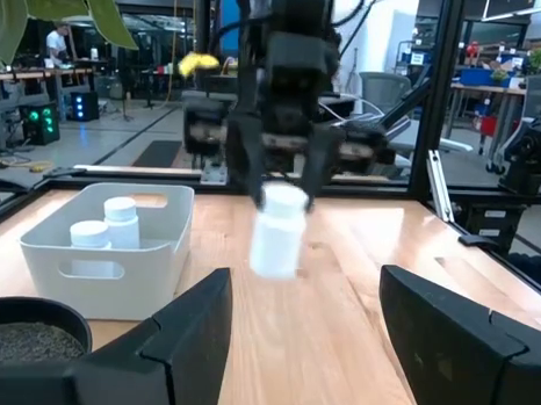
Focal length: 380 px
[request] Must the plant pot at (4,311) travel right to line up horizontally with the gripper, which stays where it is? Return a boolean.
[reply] true
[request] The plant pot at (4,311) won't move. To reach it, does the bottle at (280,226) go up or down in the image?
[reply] down
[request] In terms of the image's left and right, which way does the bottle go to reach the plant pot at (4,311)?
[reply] left
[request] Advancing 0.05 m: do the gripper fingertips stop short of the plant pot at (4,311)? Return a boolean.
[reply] true
